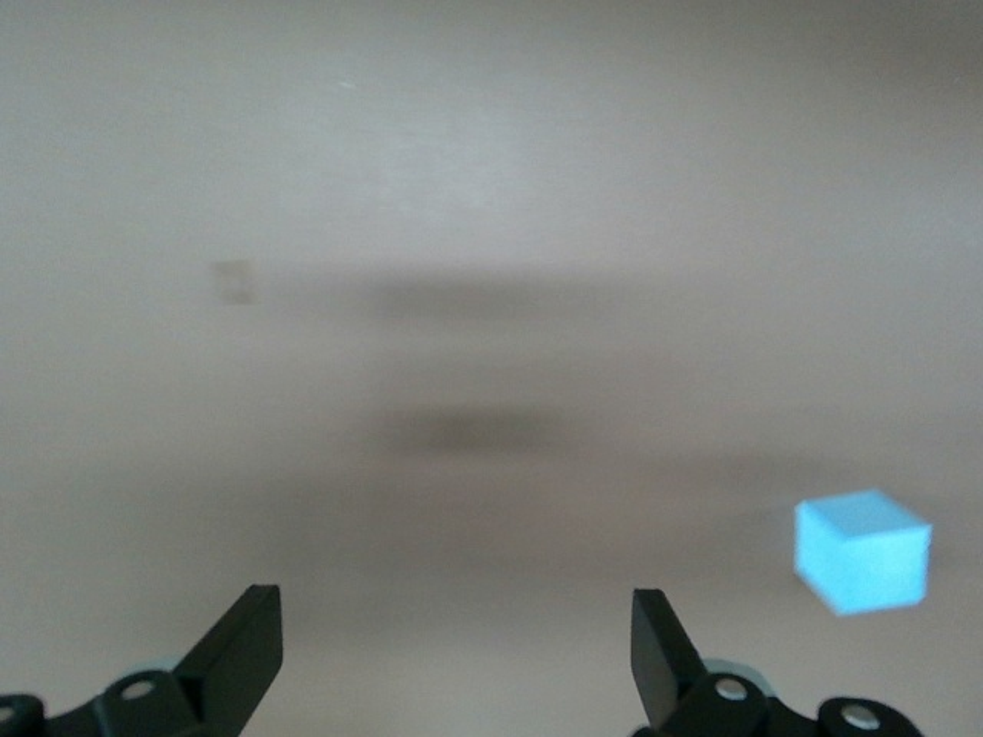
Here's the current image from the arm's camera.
left/right shift for the blue block (centimeters; positive means right):
+26.9
forward gap from the gripper tips along the gripper's axis to the blue block (centimeters):
24.7
